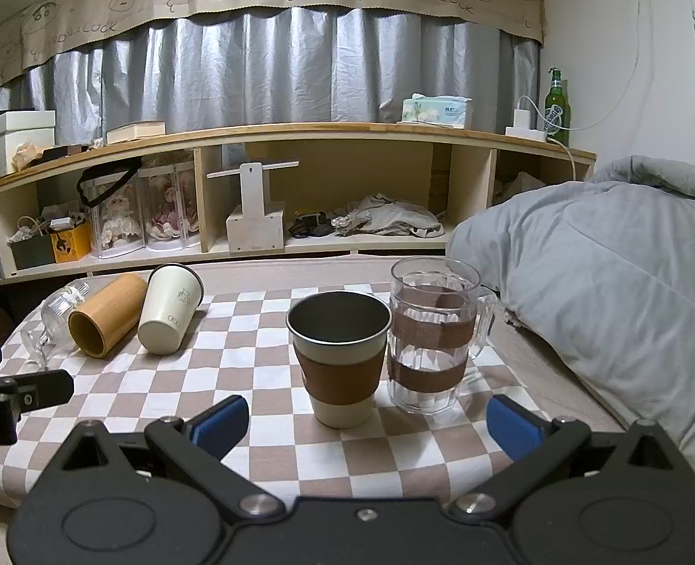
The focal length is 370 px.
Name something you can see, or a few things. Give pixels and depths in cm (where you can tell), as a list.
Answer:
- brown sleeve (340, 383): 28.2 cm
- grey duvet (635, 284): 39.3 cm
- clear mug (435, 334)

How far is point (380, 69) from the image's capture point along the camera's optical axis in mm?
1021

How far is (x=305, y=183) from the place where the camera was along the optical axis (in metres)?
1.049

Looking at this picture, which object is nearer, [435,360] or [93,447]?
[93,447]

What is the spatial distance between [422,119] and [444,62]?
31.4 cm

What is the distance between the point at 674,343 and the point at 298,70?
43.58 inches

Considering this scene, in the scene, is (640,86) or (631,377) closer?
(631,377)

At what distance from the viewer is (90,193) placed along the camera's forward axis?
2.562 feet

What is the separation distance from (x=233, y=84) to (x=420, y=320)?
102.6 centimetres

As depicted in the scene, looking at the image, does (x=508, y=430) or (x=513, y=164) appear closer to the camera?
(x=508, y=430)

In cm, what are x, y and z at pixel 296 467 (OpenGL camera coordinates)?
(-4.3, -15.0, -27.5)

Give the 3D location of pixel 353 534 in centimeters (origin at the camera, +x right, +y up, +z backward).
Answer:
(0.0, -3.8, -4.6)

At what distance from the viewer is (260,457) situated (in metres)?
0.282

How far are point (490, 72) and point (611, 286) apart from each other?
92.3 centimetres

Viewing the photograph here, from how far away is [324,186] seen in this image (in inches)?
41.77

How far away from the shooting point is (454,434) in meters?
0.303

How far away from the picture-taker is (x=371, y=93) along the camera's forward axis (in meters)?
1.036

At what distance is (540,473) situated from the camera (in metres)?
0.059
